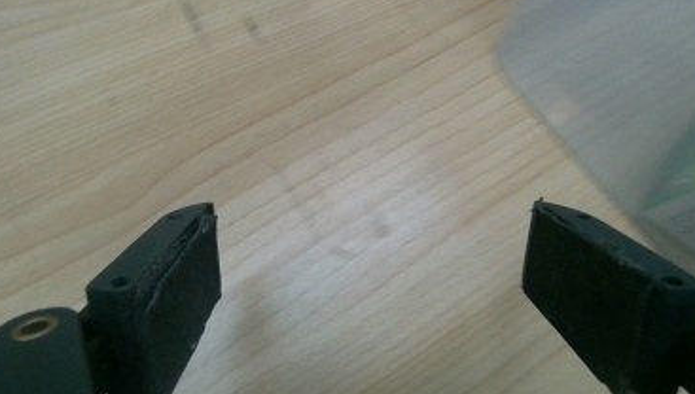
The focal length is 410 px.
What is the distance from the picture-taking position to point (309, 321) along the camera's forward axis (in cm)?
13.0

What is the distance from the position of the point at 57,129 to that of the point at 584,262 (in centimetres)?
17.3

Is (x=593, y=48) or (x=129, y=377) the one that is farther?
(x=593, y=48)

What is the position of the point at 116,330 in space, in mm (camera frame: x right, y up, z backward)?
(-37, -21, -63)

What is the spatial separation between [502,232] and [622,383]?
76mm

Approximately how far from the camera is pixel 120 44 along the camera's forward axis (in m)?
0.166

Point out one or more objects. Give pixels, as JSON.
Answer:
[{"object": "box wall", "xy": [629, 99]}]

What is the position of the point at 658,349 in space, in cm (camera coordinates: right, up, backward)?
(5.0, -2.5, -6.8)

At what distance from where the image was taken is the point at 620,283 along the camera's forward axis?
7.3cm

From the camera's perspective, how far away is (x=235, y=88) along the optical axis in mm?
161

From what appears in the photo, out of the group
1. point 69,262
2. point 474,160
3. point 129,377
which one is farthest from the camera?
point 474,160

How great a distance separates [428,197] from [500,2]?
10.5cm

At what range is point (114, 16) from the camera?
0.171 metres

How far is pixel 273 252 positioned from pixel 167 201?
0.138 feet

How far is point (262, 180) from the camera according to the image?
0.480ft

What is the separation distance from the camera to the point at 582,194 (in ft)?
0.504

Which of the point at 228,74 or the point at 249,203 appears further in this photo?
the point at 228,74

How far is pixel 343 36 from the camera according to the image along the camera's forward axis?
0.572ft
